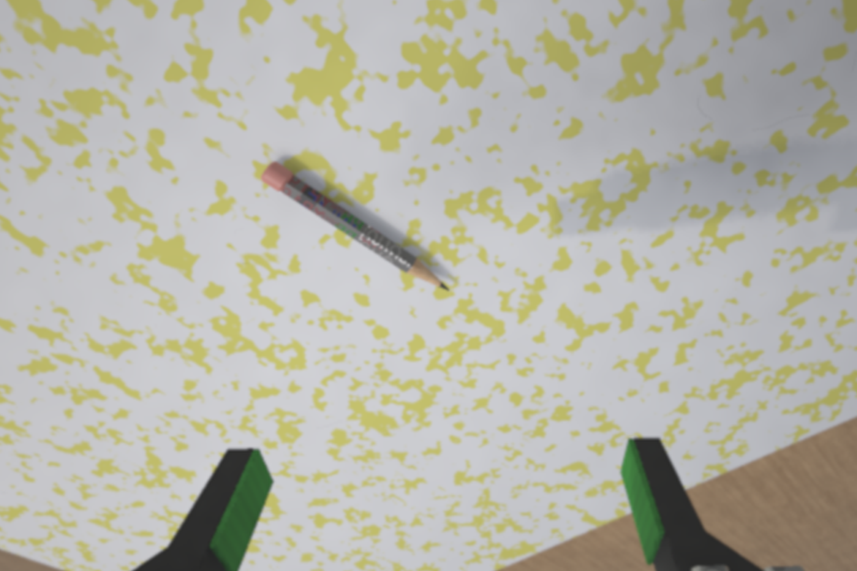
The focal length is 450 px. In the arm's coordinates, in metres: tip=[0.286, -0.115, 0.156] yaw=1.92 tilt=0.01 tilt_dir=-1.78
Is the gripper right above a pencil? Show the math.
Pencil: pixel (345, 222)
Where the gripper would land: (460, 255)
Error right in the picture ≈ -0.044 m
Error up in the picture ≈ 0.021 m
Picture right, in the arm's axes = (cos(yaw), sin(yaw)) = (cos(1.92), sin(1.92)) = (-0.342, 0.940)
Picture up, in the arm's axes = (-sin(yaw), cos(yaw)) = (-0.940, -0.342)
Move = error right · picture right + error up · picture up = -0.044 · (-0.342, 0.940) + 0.021 · (-0.940, -0.342) = (-0.005, -0.049) m
Goal = tip + move = (0.286, -0.115) + (-0.005, -0.049) = (0.281, -0.164) m
Distance to move = √((-0.005)² + (-0.049)²) = 0.049 m
Lined up (within 0.02 m)? 0.049 ≥ 0.02, so no
